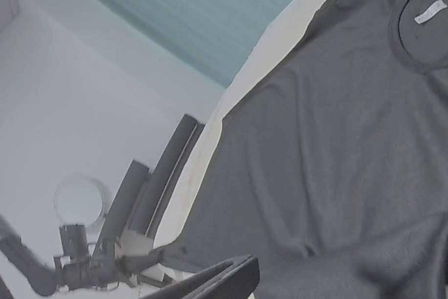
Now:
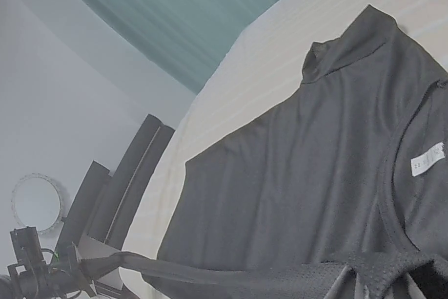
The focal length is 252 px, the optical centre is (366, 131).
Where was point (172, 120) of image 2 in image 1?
[205, 117]
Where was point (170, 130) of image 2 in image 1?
[203, 126]
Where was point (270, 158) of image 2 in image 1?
[281, 114]
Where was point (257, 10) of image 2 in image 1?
[281, 5]
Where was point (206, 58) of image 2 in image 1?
[236, 57]
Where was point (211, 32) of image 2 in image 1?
[239, 31]
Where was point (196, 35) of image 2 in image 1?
[225, 35]
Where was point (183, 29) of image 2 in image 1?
[212, 30]
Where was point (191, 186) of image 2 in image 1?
[216, 159]
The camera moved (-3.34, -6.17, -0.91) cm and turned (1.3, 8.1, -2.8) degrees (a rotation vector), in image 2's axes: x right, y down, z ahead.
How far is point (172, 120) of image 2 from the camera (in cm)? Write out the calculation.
In image 1: (205, 117)
Lens distortion: too large to triangulate
Depth by eye ≈ 206.7 cm
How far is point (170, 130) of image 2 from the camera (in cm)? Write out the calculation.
In image 1: (203, 126)
Lens distortion: too large to triangulate
Depth by eye ≈ 200.3 cm
